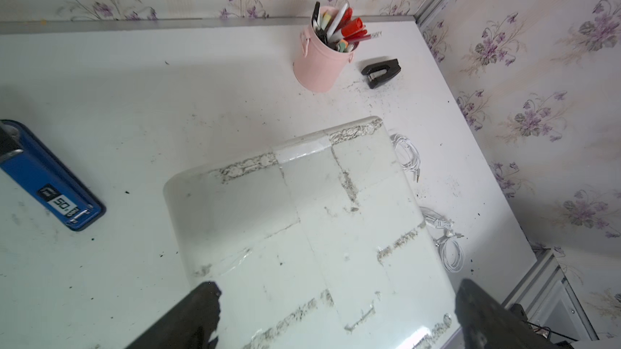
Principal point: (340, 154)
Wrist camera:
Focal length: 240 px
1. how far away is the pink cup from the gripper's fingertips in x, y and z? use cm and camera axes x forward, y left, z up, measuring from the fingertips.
(33.9, 3.3, 20.1)
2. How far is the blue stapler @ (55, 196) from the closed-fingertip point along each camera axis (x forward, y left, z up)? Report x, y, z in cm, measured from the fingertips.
(17.2, 30.9, 0.6)
